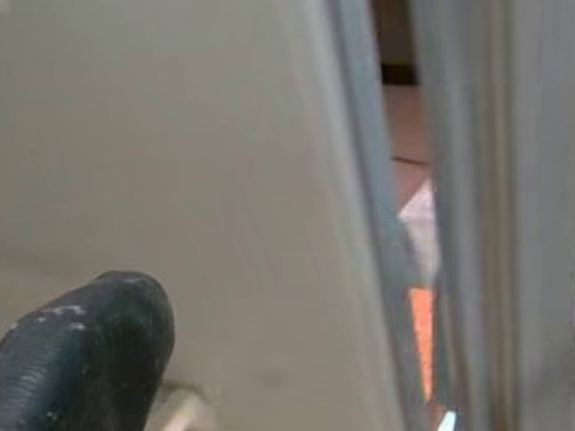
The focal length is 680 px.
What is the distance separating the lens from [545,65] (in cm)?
15.3

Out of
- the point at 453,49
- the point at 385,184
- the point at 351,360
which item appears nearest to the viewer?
the point at 453,49

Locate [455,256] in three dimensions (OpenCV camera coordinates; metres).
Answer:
(0.048, 0.012, 0.194)

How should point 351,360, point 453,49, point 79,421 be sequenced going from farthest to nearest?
1. point 351,360
2. point 453,49
3. point 79,421

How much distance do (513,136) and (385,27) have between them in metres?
0.04

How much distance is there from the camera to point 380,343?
0.752 feet

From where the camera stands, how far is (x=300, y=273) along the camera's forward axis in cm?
22.2

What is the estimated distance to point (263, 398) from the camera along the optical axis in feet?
0.90

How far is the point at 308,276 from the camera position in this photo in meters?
0.22

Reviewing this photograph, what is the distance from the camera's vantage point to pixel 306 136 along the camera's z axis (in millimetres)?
189

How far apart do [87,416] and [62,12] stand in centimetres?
15.3

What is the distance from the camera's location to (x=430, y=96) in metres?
0.17

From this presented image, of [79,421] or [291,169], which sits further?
[291,169]

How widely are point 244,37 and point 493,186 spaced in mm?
74

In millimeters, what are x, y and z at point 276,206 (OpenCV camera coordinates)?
(-3, -3, 209)

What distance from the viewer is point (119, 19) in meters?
0.19

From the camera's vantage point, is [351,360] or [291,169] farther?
[351,360]

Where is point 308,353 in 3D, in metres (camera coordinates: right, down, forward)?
(0.008, 0.050, 0.245)

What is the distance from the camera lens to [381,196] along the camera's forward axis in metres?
0.19

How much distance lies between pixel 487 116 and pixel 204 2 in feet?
0.25

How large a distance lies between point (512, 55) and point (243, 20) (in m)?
0.07

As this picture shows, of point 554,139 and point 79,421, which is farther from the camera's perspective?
point 554,139

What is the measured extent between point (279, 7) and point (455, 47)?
43 millimetres
